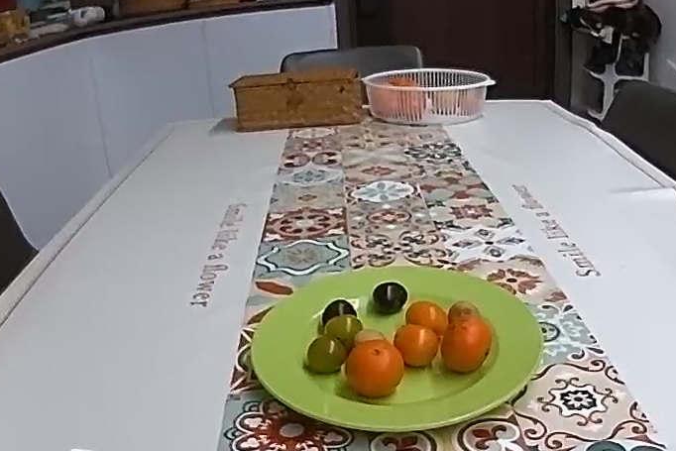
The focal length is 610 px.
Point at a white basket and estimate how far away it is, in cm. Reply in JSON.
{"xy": [428, 94], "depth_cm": 110.9}
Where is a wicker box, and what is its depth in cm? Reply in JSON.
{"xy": [294, 99], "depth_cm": 116.5}
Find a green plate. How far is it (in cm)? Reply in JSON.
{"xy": [503, 394], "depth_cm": 38.6}
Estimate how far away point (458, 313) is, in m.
0.473
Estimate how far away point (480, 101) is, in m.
1.173
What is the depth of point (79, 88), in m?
1.826
